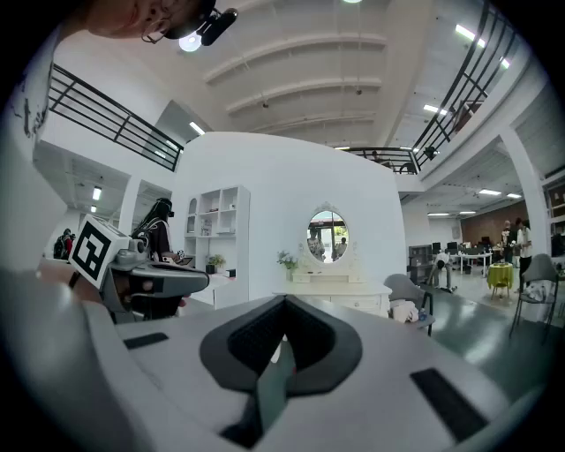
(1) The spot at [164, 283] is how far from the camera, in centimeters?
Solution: 12.0 centimeters
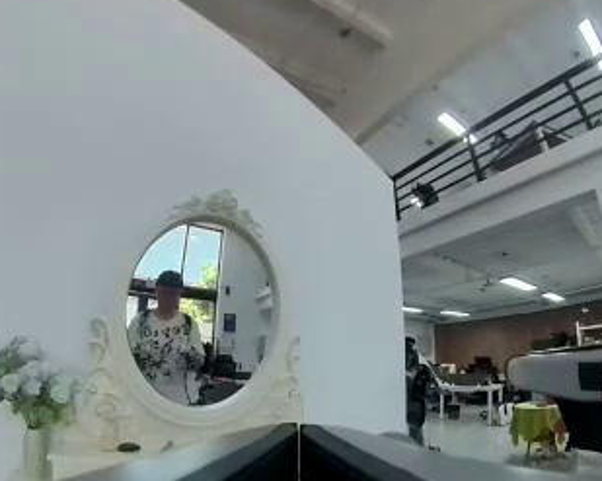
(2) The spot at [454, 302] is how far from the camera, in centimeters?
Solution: 497.9 centimeters
